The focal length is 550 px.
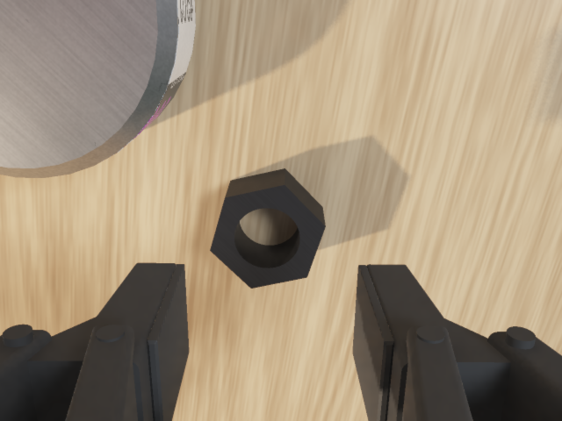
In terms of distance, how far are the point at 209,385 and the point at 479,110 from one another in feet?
0.46

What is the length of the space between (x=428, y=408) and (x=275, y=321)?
0.13 meters

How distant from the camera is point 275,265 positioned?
0.573ft

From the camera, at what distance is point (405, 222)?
18.5 cm

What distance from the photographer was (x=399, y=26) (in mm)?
162

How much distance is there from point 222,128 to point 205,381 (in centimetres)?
10.0

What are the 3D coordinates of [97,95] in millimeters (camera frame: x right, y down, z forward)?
(-46, -29, 136)

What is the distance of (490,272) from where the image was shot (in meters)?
0.19

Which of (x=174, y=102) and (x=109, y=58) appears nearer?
(x=109, y=58)

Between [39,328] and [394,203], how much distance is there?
0.450ft

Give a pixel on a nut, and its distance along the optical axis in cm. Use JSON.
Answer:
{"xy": [263, 257], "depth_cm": 18.0}

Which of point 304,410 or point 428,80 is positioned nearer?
point 428,80

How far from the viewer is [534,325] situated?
19.9 centimetres

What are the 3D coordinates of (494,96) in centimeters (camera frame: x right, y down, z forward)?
(6.6, -3.5, 16.9)

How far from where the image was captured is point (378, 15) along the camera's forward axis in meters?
0.16

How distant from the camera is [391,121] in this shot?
6.80 inches

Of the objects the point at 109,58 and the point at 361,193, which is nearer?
the point at 109,58

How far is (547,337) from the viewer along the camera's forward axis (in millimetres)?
201

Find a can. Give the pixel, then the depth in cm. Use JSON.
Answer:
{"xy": [85, 78], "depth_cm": 13.5}
